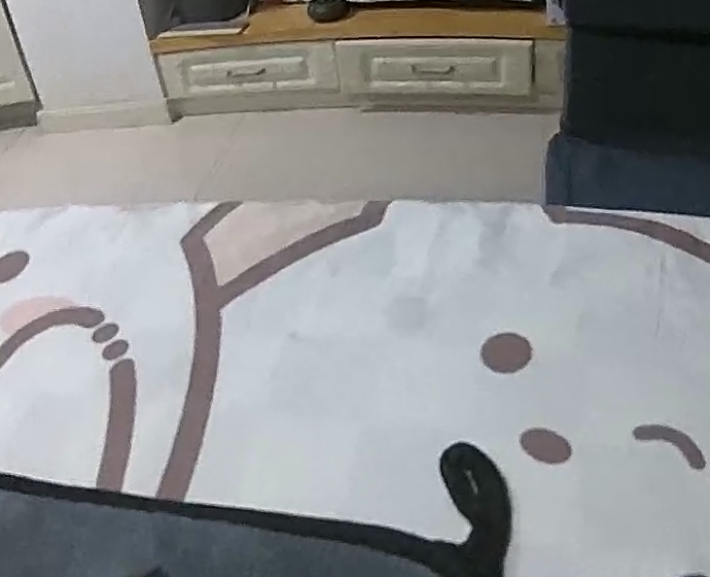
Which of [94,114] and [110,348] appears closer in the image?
[110,348]

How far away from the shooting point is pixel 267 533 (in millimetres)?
239

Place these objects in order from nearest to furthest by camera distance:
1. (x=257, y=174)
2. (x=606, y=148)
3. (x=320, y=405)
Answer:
(x=320, y=405)
(x=606, y=148)
(x=257, y=174)

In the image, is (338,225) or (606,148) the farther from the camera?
(606,148)

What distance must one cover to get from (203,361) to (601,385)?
159 millimetres

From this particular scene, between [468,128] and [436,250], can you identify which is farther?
[468,128]

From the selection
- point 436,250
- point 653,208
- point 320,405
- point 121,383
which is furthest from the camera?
point 653,208

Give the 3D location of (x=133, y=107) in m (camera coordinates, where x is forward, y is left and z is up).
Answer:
(2.129, 0.644, 0.535)

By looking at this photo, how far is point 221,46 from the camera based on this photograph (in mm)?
1955

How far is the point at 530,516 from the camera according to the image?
9.35 inches

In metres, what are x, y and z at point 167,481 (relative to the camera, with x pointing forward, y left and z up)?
(0.268, 0.070, -0.069)

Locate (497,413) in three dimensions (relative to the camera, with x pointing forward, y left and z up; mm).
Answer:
(271, -51, -45)

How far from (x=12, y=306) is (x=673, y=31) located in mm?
815

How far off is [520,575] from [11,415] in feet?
0.721

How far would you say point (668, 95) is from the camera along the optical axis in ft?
3.016

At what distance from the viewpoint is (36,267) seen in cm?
38.0

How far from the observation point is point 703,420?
25.5 centimetres

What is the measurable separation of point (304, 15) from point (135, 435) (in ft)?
6.005

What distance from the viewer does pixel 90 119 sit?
2184 millimetres

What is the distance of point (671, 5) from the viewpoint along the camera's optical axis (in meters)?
0.829

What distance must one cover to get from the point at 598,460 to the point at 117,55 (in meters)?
2.072

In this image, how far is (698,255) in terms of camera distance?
1.055 ft

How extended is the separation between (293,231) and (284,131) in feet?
5.491
